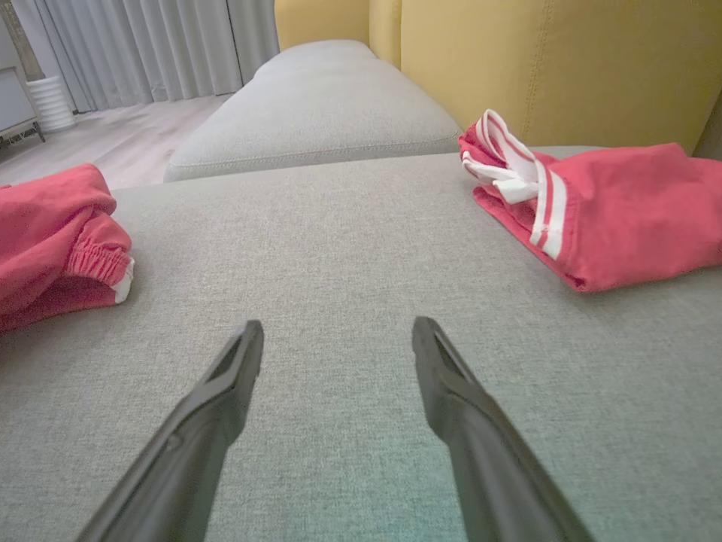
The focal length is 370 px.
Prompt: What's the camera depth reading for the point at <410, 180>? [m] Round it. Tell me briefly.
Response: Depth: 0.36 m.

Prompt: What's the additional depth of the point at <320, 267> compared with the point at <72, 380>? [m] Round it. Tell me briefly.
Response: My estimate is 0.07 m.

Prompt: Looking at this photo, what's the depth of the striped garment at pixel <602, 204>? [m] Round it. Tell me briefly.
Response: Maybe 0.24 m.

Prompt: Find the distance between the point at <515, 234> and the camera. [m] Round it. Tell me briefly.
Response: It's 0.27 m away.

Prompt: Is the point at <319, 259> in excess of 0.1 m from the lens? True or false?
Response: True.

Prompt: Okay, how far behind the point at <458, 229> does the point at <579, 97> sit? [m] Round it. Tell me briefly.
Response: 0.28 m more distance.

